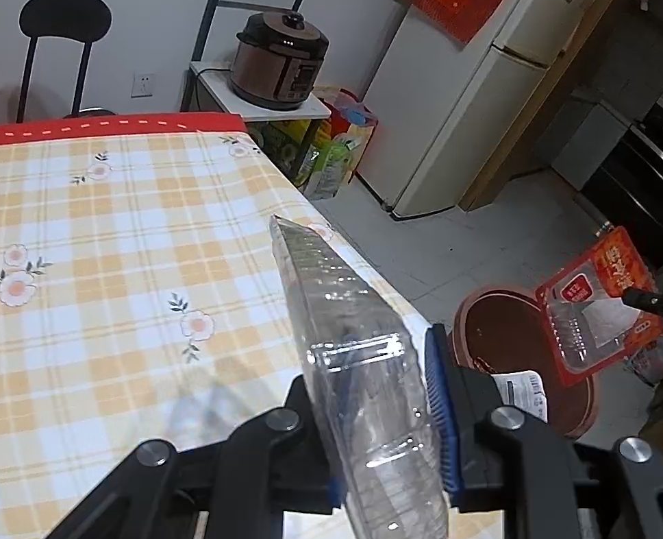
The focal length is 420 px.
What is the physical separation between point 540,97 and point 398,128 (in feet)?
2.225

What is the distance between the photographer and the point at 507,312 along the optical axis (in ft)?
2.018

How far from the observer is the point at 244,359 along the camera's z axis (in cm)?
35.1

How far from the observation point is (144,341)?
32.6 cm

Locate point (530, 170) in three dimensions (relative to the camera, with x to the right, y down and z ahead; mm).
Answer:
(1439, -714, 2773)

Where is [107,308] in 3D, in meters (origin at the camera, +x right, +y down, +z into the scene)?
(-0.196, 0.037, 0.331)

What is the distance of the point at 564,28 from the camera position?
4.231 feet

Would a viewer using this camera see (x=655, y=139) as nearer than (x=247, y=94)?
No

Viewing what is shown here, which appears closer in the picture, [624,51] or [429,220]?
[429,220]

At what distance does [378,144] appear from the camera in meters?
1.785

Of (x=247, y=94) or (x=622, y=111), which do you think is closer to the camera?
(x=247, y=94)

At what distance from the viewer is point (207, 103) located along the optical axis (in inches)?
49.62

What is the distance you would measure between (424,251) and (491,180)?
583 millimetres

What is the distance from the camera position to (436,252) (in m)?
1.790

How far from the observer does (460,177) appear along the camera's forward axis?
1863 mm

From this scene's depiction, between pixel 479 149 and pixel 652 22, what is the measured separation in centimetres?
242.9

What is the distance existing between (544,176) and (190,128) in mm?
3094

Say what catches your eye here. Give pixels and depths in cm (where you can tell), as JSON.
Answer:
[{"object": "table", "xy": [49, 243], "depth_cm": 34.3}, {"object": "clear plastic tray", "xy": [364, 380]}]
